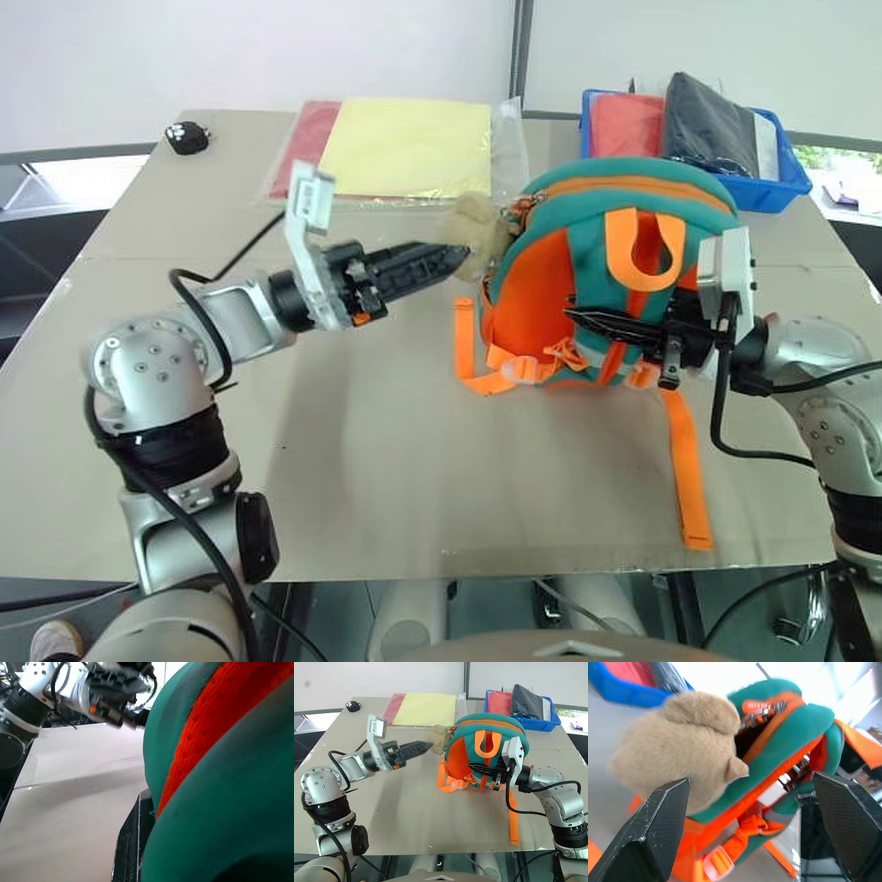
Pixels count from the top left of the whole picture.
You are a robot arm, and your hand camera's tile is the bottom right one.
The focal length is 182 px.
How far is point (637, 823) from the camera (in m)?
0.060
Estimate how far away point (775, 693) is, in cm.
17.0
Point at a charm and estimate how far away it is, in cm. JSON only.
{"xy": [675, 749], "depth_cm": 10.5}
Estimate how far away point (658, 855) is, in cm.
6.2
